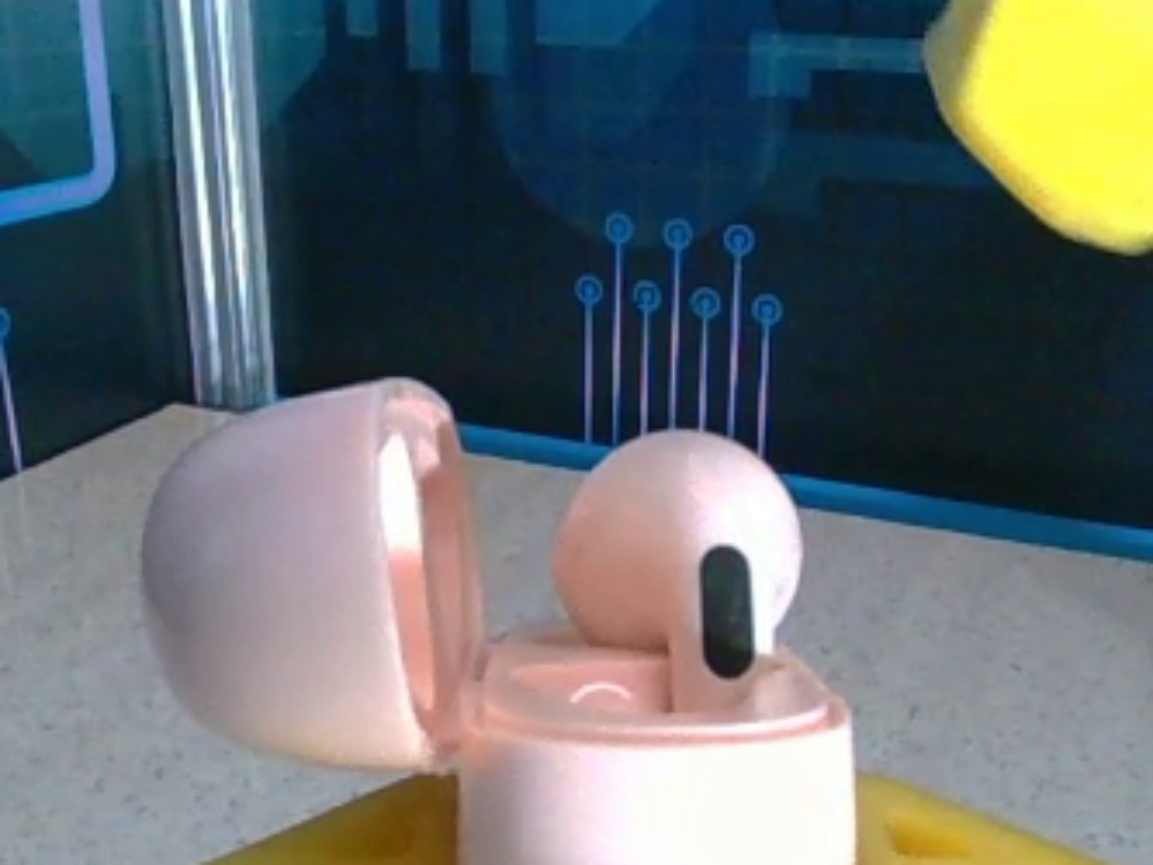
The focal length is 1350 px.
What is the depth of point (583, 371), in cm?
82.1
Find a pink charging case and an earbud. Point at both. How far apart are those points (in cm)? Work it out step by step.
Pink charging case: pixel (652, 849), depth ≈ 6.7 cm
Earbud: pixel (676, 562), depth ≈ 7.7 cm
Difference in the image plane ≈ 1.3 cm
Depth difference = 7.7 − 6.7 = 1.0 cm
Total distance = √(difference in the image plane² + depth difference²) = √(1.3² + 1.0²) = 1.6 cm
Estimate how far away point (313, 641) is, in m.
0.08
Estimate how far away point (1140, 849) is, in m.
0.45
